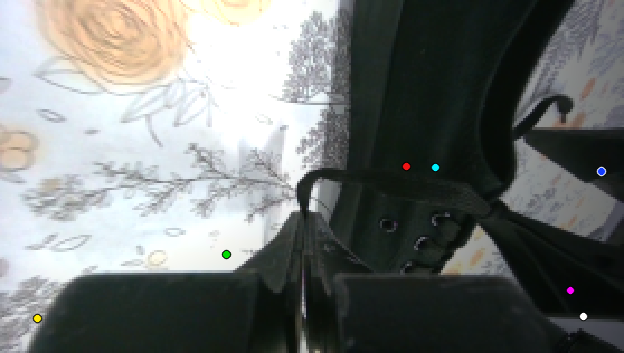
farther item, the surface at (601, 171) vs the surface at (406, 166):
the surface at (601, 171)
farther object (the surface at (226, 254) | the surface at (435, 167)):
the surface at (226, 254)
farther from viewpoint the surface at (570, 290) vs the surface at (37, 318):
the surface at (570, 290)
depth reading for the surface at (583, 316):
16 cm
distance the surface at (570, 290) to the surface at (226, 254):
19 cm
